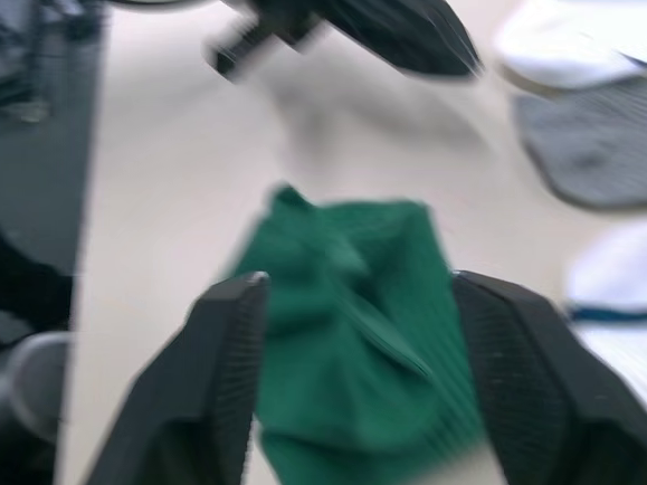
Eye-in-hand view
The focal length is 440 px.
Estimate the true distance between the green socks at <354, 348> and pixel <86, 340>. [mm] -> ~120 millimetres
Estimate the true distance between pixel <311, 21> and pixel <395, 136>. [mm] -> ~71 millimetres
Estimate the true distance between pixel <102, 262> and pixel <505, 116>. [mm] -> ~220 millimetres
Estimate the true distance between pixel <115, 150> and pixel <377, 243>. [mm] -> ~177 millimetres
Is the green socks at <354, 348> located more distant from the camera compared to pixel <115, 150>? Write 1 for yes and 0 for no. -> 0
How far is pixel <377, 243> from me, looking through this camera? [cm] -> ~16.9 centimetres
